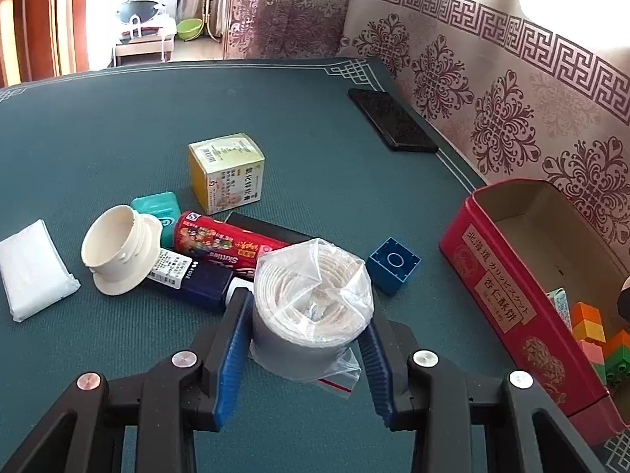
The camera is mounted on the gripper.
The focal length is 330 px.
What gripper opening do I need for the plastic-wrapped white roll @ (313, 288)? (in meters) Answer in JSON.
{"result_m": 0.035}
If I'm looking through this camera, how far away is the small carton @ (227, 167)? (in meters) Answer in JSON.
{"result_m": 0.242}
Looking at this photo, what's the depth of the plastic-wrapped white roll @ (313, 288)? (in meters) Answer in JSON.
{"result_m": 0.095}
